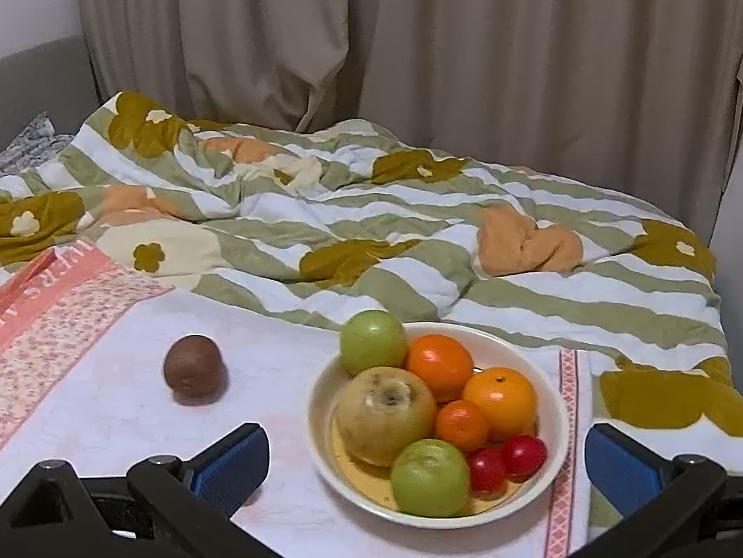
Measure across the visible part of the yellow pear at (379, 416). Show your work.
Physical span ≈ 6.9 cm
Edge pixels: (344, 441), (426, 384)
Span in pixels = sqrt((426 - 344)^2 + (441 - 384)^2) = 100 px
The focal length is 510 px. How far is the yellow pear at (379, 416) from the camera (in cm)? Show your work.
Depth = focal length * physical span / span in pixels = 510 * 6.9 / 100 = 35.2 cm
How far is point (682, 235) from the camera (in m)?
1.082
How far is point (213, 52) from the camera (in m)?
1.322
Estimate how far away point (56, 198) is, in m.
0.956
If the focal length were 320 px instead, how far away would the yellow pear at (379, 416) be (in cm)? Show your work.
Depth = focal length * physical span / span in pixels = 320 * 6.9 / 100 = 22.1 cm
